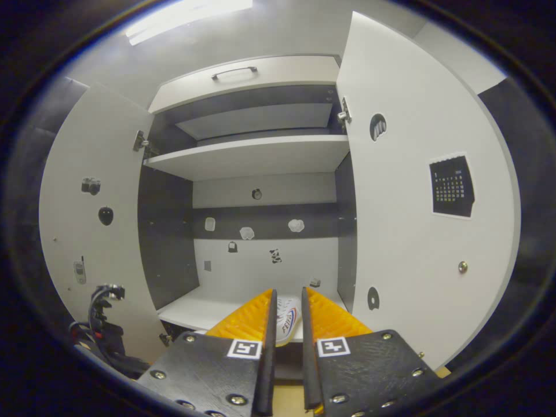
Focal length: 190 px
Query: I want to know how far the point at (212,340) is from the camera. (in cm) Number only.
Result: 6.1
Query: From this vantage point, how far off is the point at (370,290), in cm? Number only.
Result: 21.1
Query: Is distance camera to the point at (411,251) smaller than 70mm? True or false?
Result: False
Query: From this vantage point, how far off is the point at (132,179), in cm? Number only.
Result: 31.9
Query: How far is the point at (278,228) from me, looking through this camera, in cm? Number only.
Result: 57.4
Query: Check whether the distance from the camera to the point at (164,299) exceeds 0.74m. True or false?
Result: False
